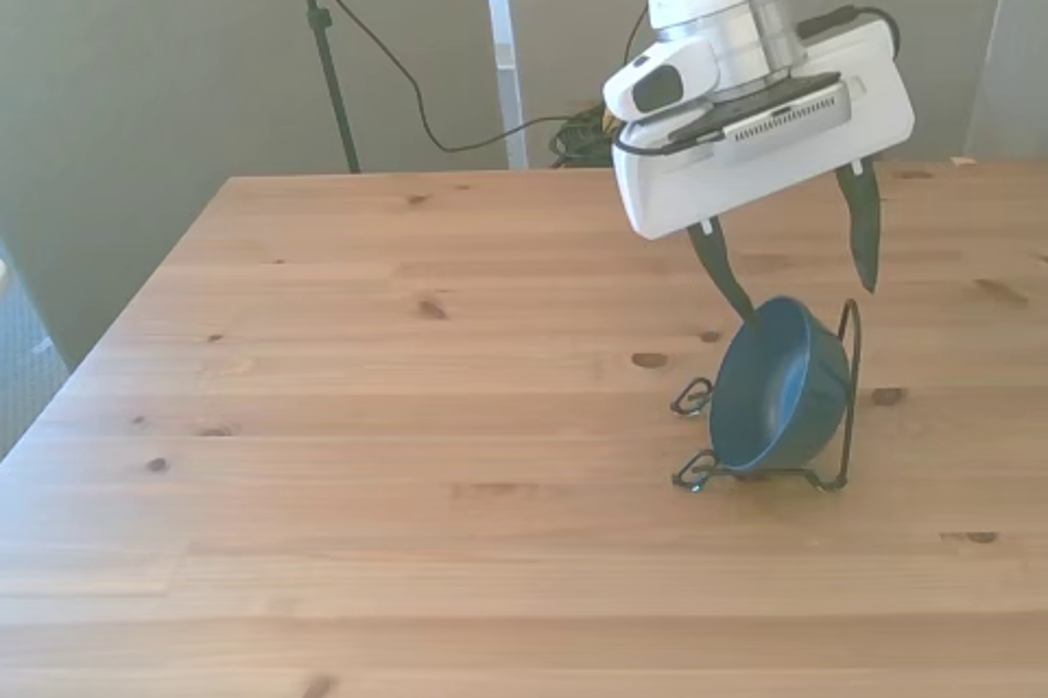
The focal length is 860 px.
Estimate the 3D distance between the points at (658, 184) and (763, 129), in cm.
7.6
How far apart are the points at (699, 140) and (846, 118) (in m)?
0.10
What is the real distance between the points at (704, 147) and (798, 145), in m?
0.06
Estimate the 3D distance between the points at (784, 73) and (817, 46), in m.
0.03
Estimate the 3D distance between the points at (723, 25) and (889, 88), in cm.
12.7
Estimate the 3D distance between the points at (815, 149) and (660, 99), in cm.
11.3
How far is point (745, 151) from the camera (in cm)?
55.3
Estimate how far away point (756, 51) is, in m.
0.51
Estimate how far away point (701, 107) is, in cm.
53.3
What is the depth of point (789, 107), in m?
0.55
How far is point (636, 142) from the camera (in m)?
0.54
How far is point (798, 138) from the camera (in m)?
0.56
